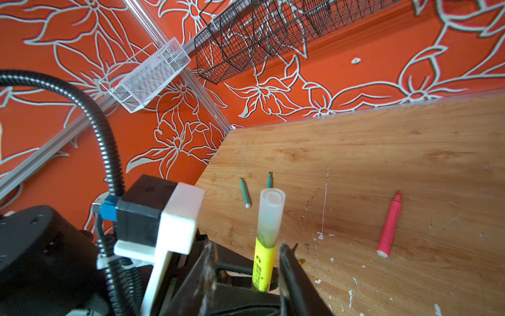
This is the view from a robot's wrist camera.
1. For the pink pen, what's the left/right correction for the gripper, in inches? Leave out the unit. Positive means right.
9.9
2. how far is the pink pen in front of gripper along the direction its pointing
Measure in inches. Leave out the unit.
6.2
